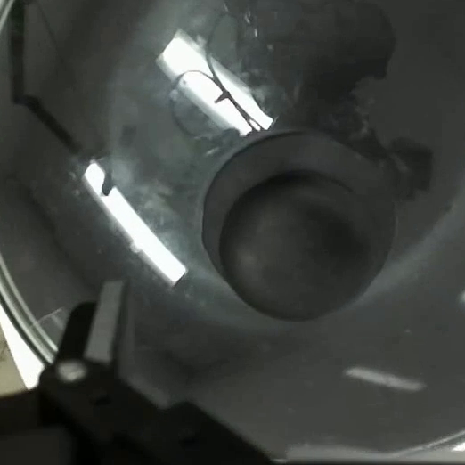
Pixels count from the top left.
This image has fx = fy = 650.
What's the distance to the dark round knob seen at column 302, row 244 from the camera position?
The depth is 18.0 cm.

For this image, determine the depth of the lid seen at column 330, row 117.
29.7 cm from the camera.

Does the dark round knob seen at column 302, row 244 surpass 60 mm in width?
no

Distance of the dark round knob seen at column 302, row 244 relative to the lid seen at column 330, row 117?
Straight line: 13.4 cm.

